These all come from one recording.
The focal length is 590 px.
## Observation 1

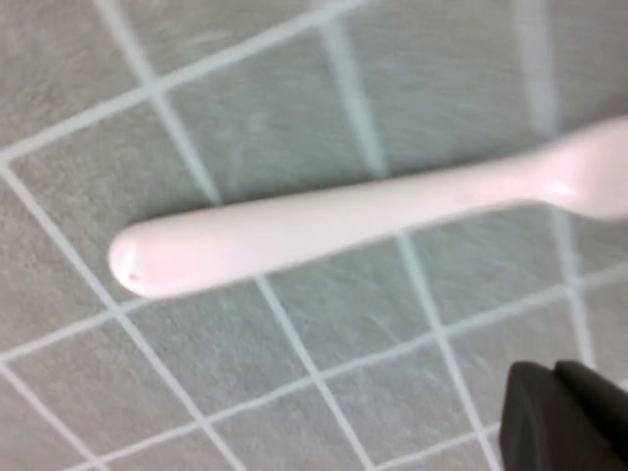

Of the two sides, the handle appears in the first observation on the left.
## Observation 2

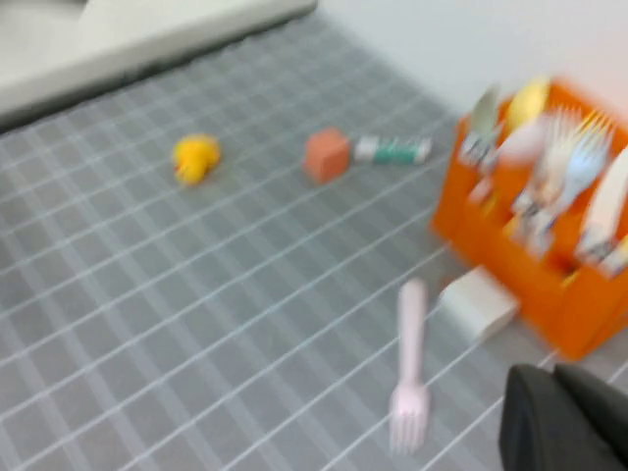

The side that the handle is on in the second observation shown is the right.
